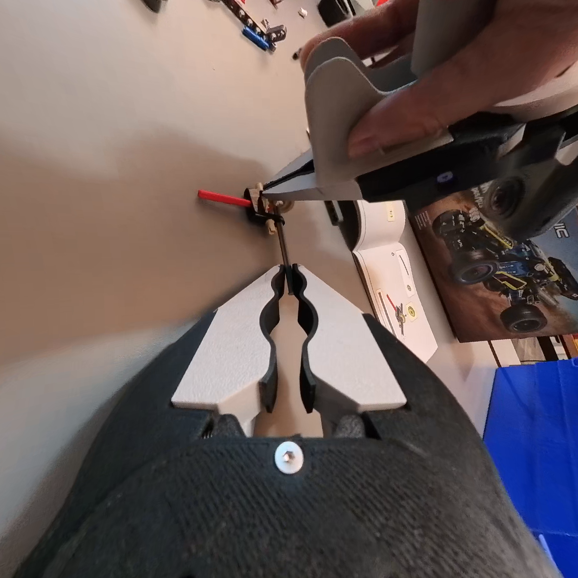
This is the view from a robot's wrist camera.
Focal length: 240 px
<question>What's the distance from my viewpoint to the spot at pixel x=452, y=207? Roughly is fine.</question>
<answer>Approximately 30 cm.</answer>
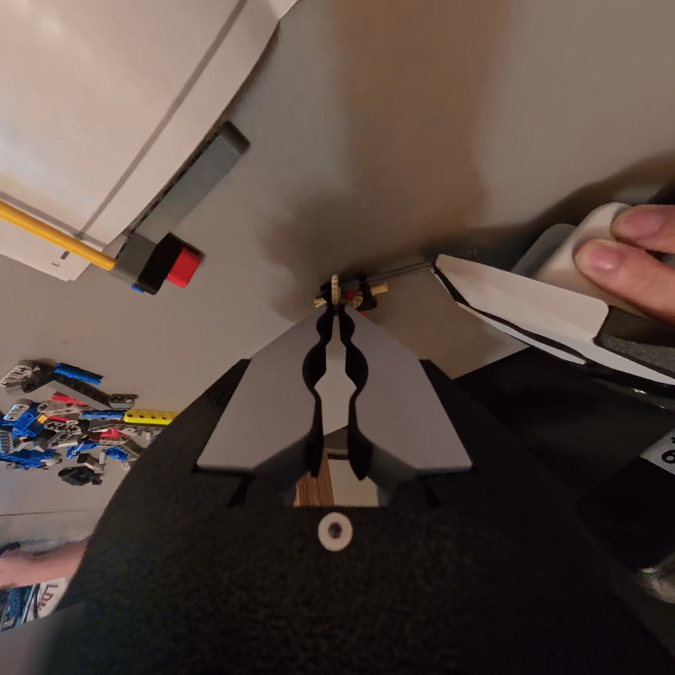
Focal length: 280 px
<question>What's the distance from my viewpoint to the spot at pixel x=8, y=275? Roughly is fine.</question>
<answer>Approximately 12 cm.</answer>
